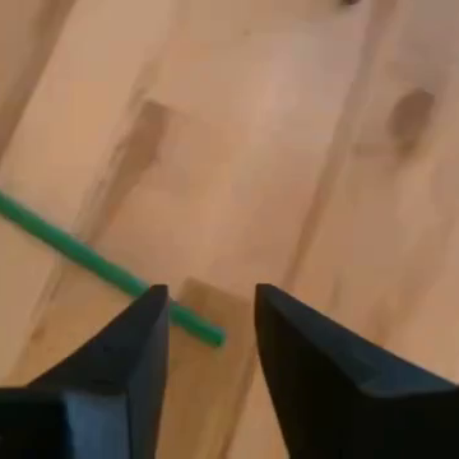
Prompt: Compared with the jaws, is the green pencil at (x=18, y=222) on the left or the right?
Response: left

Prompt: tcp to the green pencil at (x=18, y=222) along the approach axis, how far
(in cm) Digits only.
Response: 5.8

